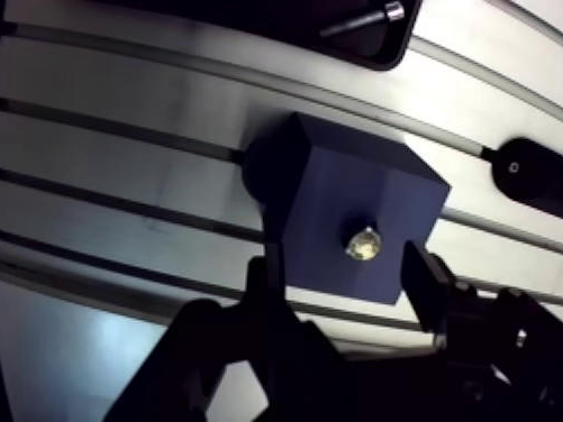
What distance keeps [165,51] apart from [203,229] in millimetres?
118

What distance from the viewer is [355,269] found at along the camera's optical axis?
21.8cm

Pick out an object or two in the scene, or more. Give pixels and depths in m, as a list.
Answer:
- metal bolt (363,241): 0.201 m
- black oblong fixture (545,177): 0.261 m
- black tray (391,46): 0.224 m
- blue block (312,191): 0.198 m
- slotted table (110,146): 0.252 m

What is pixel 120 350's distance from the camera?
0.308 meters

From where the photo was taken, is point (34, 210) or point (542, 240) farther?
point (542, 240)

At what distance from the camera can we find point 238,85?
9.56 inches

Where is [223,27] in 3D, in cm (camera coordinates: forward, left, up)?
(22.7, 3.3, 10.4)

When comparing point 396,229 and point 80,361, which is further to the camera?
point 80,361

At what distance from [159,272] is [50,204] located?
0.091 m

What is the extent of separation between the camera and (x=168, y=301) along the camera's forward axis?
30.6 cm

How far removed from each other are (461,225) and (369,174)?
13.7 centimetres

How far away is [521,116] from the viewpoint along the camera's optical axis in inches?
10.27

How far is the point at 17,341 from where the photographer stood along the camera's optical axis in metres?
0.300

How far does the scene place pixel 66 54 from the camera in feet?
0.735

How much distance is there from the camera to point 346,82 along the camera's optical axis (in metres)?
0.246

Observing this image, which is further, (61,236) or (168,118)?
(61,236)

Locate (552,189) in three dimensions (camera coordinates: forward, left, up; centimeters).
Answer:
(25.3, -18.6, 1.5)

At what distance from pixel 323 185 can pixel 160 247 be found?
0.456 ft
